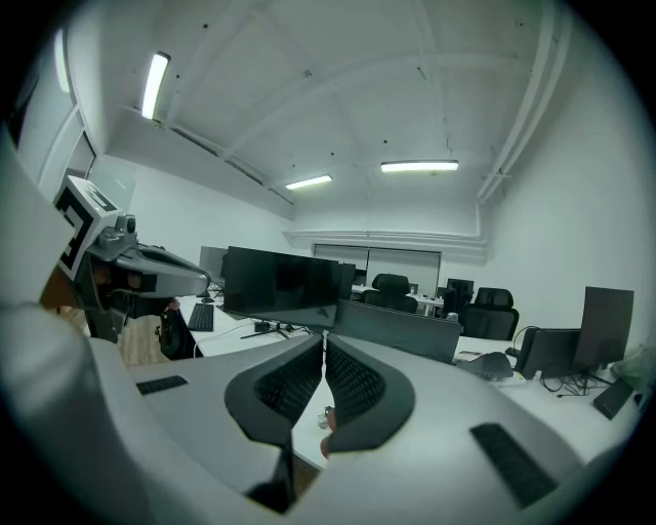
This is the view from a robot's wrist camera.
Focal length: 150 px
Question: With point <381, 232> as zero, what's the depth of point <268, 239>? Give it in meters.
Answer: 1.05

Question: Distance of point <207, 205> from camera < 2m?
Answer: nope

Question: Give me the depth of point <452, 217>. Give it in meters.
Answer: 2.67

Question: Work out which of point <254, 193> and point <461, 294> is closer to the camera.
Answer: point <461, 294>

Question: I'd like the distance from the camera to point <358, 202>. Give it in meters.
Answer: 3.89

Question: how far apart point <254, 193> and point <358, 202>
Give it in meters.
Answer: 2.87

